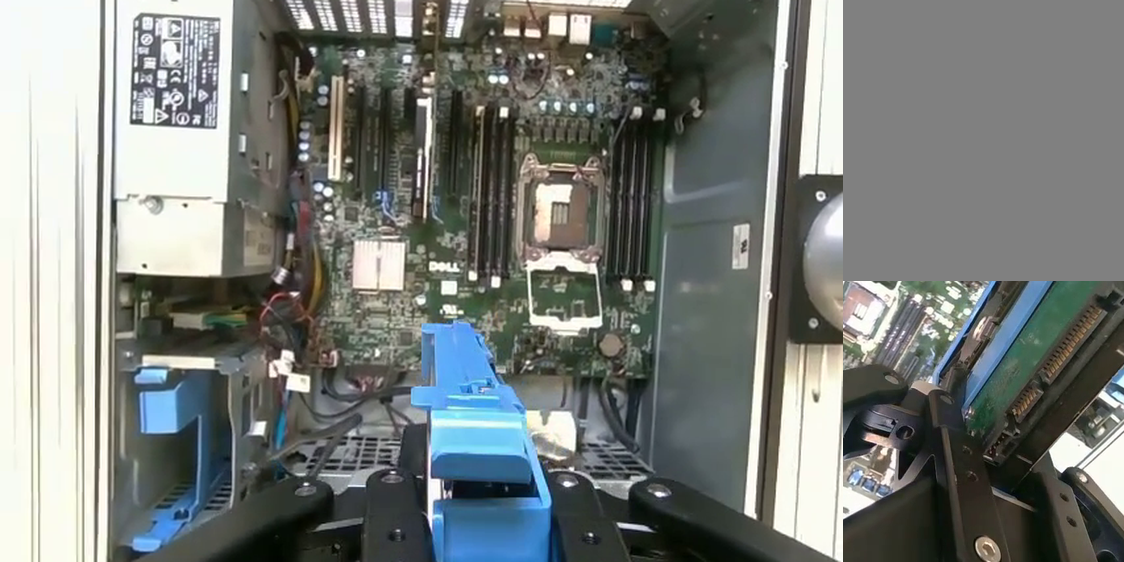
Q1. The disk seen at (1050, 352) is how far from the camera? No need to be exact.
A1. 10 cm

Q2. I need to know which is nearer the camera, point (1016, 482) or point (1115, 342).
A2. point (1115, 342)

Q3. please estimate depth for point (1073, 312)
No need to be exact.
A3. 9 cm

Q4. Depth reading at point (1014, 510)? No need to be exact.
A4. 10 cm

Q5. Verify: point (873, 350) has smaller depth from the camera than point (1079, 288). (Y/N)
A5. N

